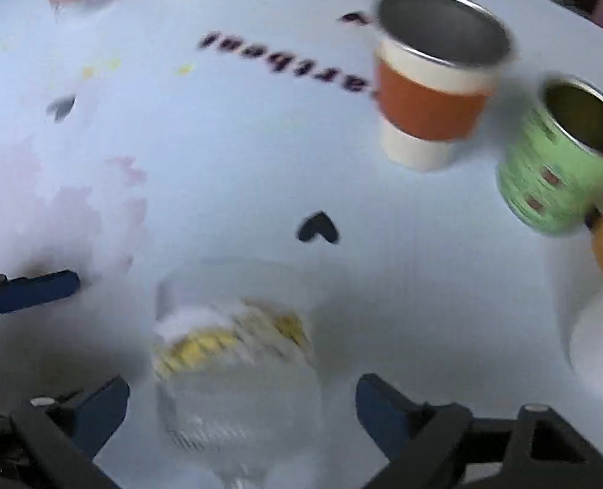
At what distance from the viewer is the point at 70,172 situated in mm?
277

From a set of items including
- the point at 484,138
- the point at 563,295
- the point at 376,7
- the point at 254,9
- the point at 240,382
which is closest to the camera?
the point at 240,382

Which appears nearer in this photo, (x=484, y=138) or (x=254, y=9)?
(x=484, y=138)

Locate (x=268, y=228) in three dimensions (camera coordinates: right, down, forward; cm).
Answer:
(-1.9, -0.9, 25.3)

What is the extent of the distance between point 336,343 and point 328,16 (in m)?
0.298

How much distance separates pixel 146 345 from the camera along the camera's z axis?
0.217m

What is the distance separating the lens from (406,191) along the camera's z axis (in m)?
0.268

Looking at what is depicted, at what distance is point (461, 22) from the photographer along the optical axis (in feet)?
0.734

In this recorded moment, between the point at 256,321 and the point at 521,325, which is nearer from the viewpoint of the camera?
the point at 256,321

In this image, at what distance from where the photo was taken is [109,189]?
26.8 centimetres

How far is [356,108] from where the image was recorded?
0.999ft

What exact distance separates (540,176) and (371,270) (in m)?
0.114

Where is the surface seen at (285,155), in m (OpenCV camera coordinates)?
(-0.010, -0.057, 0.281)

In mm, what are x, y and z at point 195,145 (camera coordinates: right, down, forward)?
(-69, -67, 286)

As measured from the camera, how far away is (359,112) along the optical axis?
30.2 centimetres

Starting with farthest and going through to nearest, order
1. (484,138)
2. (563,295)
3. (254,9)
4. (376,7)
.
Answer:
(254,9), (484,138), (563,295), (376,7)

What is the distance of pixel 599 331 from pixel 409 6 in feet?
0.650

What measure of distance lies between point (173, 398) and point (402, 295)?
13.6cm

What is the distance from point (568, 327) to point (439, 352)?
86 mm

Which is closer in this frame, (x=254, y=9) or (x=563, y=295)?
(x=563, y=295)

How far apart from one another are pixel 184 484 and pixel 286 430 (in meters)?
0.080

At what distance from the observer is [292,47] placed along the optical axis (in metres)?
0.342

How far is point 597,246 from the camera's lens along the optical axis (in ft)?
0.801
